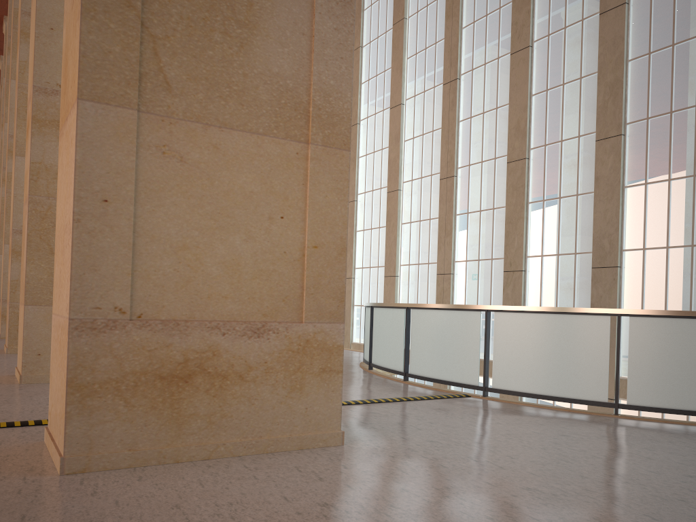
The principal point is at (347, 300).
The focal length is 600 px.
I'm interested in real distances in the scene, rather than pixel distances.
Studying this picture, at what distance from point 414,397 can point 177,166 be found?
21.1 feet

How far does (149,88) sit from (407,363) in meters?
8.92

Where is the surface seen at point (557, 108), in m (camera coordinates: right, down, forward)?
(6.24, -5.71, 17.90)

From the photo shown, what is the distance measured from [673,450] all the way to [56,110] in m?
11.8

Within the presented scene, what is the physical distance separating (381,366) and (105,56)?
1028 cm

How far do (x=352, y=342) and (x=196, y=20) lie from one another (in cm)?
2154

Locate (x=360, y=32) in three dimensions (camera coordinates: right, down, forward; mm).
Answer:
(570, -12163, 27281)

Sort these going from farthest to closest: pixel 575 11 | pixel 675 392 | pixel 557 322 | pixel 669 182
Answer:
pixel 575 11 → pixel 669 182 → pixel 557 322 → pixel 675 392

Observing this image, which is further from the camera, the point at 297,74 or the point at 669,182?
the point at 669,182

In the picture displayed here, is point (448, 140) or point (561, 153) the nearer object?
point (561, 153)

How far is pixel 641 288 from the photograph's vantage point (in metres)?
15.4

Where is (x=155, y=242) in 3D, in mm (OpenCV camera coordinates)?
(-1937, -579, 6067)

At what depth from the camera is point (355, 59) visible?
90.6 feet

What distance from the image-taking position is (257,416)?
6628 mm

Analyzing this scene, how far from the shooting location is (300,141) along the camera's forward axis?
22.7 feet

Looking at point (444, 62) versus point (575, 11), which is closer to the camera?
point (575, 11)

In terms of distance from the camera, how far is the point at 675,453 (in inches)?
290

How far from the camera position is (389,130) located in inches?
998

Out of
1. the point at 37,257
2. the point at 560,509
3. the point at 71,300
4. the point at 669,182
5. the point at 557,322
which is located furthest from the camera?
the point at 669,182

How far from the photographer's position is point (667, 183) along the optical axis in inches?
589

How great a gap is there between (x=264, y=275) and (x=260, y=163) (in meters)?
1.24

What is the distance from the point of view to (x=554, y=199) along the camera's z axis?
58.6 feet

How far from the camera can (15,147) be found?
16.9m
